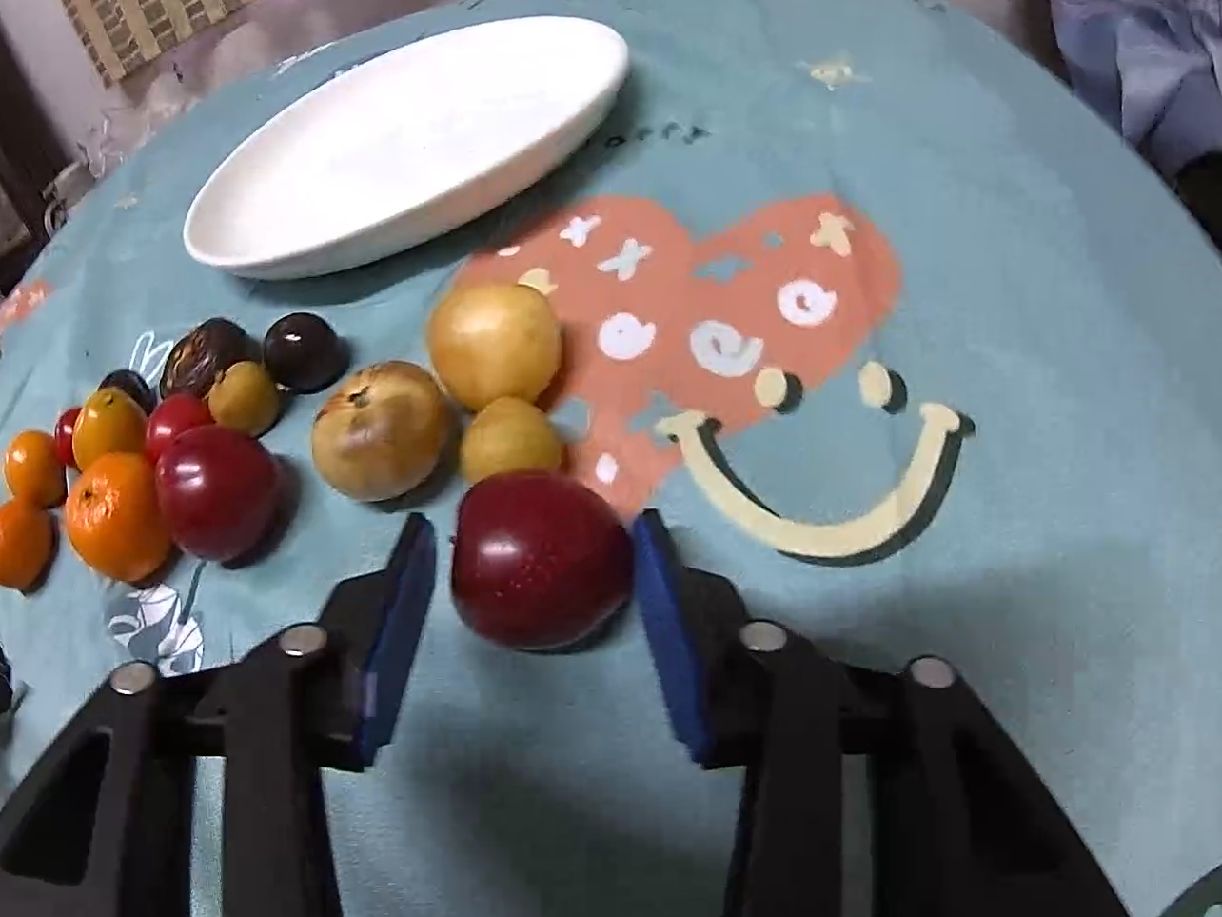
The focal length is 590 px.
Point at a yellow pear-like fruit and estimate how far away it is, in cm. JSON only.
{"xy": [495, 336], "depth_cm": 15.3}
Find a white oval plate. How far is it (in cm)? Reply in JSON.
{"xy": [405, 147], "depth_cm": 30.6}
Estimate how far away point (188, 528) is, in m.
0.14
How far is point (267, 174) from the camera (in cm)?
33.0
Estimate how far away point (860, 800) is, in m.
0.07
